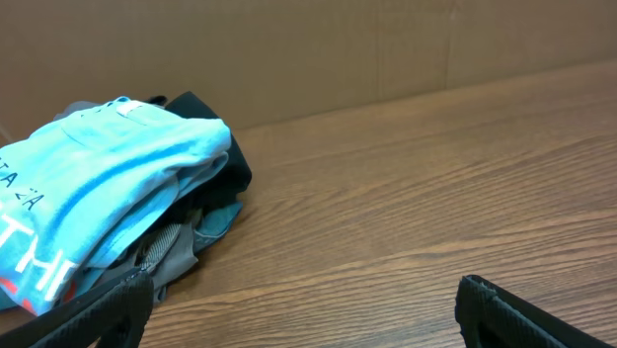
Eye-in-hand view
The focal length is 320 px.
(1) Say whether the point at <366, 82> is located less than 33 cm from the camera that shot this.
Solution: no
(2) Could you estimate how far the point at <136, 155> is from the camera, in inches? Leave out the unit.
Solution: 10.2
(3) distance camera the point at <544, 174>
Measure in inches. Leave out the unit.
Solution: 15.0
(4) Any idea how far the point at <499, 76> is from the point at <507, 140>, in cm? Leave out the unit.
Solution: 27.7
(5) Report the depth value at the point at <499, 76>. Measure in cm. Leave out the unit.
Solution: 65.6
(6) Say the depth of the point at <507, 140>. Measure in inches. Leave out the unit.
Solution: 17.8
